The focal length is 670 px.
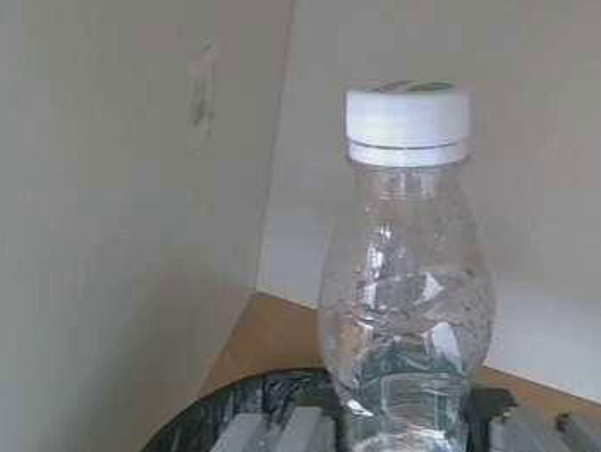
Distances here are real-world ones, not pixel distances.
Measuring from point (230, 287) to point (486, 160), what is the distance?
29.3 cm

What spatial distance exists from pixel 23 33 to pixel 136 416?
0.352m

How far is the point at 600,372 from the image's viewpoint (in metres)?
0.773

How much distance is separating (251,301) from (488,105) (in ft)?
1.220

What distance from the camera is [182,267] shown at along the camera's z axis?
1.728 ft

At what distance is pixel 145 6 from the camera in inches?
13.23

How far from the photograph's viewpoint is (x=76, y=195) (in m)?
0.329

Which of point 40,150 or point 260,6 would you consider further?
point 260,6

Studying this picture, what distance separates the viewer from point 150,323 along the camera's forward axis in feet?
1.610

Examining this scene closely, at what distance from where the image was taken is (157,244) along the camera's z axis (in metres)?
0.457

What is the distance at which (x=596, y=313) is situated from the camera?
72.6 cm

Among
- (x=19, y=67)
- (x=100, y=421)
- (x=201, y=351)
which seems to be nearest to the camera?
(x=19, y=67)

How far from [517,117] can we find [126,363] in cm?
40.9

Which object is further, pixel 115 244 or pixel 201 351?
pixel 201 351

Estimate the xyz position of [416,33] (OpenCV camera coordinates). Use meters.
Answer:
(0.106, -0.175, 0.610)

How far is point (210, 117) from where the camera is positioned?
48.1cm

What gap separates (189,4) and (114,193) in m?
0.114

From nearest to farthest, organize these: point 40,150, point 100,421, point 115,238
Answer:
point 40,150, point 115,238, point 100,421

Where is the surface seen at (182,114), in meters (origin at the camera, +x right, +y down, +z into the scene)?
(-0.072, -0.069, 0.429)

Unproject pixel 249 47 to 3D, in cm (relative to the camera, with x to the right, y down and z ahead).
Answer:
(-3.7, -13.4, 51.6)

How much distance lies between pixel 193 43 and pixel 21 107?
0.526ft

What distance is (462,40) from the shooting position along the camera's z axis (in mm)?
600

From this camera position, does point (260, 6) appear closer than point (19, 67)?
No
